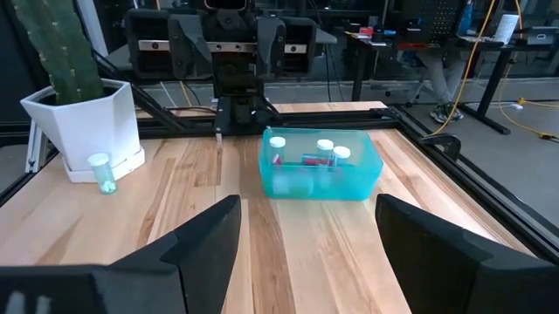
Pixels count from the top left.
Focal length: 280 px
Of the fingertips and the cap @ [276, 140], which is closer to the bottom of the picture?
The fingertips are closer to the bottom edge than the cap @ [276, 140].

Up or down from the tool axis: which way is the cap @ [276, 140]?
Go down.

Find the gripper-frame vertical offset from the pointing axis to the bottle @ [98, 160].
It's 90 millimetres down.

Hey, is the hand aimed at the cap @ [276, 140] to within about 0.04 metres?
No.

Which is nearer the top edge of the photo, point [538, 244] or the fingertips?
The fingertips are nearer the top of the photo than point [538, 244].

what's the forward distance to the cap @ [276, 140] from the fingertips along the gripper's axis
354 millimetres or so.

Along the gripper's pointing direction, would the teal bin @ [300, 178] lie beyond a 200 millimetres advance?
Yes.

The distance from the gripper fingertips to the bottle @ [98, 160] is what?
Looks like 404 millimetres.

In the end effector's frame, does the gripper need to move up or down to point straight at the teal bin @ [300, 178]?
Shift down.

